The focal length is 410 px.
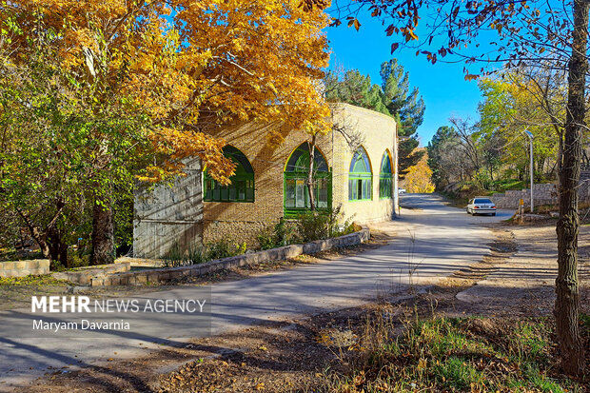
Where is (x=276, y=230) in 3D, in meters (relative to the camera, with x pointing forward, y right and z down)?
(15.12, -0.69, 1.28)

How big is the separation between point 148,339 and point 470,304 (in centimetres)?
519

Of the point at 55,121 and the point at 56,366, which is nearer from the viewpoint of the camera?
the point at 56,366

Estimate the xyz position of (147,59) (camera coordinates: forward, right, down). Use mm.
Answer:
(11422, -4168, -3860)

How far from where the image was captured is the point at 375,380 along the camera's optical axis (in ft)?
12.9

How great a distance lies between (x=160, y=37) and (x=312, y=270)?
7.44 m

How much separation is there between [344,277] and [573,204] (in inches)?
235

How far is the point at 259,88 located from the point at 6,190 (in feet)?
28.8

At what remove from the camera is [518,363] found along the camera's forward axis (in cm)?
418

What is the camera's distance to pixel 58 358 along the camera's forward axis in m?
4.71

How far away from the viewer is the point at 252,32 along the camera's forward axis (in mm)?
14945

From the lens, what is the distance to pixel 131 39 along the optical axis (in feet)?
39.8

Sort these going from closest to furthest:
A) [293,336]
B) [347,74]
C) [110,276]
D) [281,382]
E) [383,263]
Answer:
1. [281,382]
2. [293,336]
3. [110,276]
4. [383,263]
5. [347,74]

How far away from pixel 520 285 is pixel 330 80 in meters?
17.8

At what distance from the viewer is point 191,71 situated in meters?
16.4

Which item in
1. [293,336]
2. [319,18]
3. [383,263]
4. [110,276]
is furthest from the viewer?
[319,18]

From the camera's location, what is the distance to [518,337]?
183 inches

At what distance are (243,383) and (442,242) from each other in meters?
13.8

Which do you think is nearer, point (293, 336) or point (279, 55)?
point (293, 336)

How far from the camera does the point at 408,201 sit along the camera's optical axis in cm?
4931

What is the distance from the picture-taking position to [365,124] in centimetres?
2366

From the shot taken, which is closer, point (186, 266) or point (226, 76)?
point (186, 266)

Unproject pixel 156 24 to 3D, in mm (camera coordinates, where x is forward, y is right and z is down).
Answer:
(12750, -4353, -5415)
